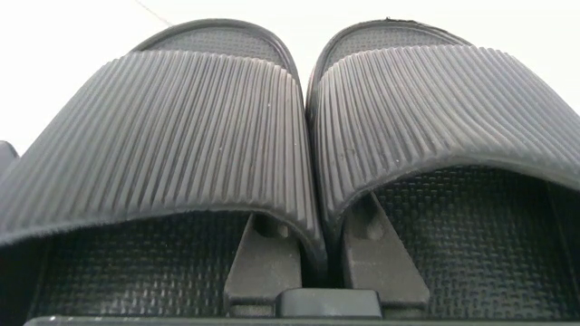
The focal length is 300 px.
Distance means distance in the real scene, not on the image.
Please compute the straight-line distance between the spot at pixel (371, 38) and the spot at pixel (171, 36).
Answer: roughly 10 centimeters
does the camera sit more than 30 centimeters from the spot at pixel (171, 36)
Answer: nope
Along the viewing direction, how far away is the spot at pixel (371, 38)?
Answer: roughly 15 centimeters
